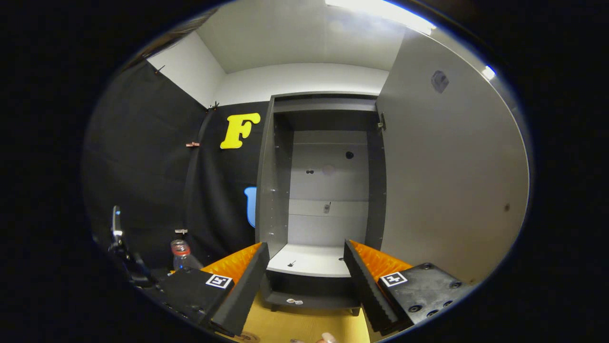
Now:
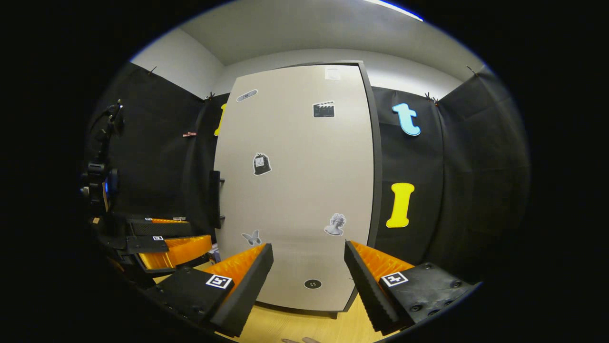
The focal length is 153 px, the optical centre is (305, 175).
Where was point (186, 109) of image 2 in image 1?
[190, 117]
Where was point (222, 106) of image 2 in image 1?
[229, 118]
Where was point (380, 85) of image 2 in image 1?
hidden
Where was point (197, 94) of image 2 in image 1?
[200, 102]
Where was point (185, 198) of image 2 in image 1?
[188, 213]
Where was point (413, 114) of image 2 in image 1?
hidden
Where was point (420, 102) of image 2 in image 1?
hidden
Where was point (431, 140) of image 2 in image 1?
hidden
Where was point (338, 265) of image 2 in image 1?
hidden
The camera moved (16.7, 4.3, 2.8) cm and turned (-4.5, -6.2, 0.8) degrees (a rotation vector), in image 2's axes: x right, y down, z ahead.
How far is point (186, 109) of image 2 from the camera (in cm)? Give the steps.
Same point in image 1: (190, 117)
Lens distortion: too large to triangulate
Depth by eye ~ 81.1 cm
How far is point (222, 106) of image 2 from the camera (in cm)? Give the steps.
Same point in image 1: (229, 118)
Lens distortion: too large to triangulate
Depth by eye ~ 93.8 cm
